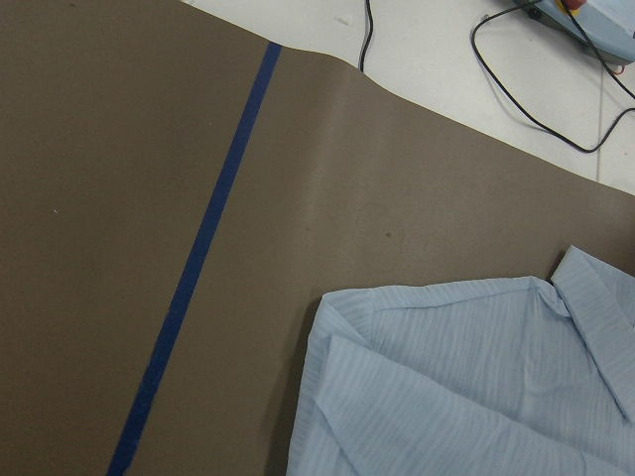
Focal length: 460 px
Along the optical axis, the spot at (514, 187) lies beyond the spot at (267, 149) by 56 mm.
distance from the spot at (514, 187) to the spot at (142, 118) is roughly 284 mm
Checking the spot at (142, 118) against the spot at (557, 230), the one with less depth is the spot at (142, 118).
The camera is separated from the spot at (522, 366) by 328 mm.
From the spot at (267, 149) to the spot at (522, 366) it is 236 mm.
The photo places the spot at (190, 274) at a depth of 278 mm.
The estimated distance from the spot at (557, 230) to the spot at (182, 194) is 292 mm.
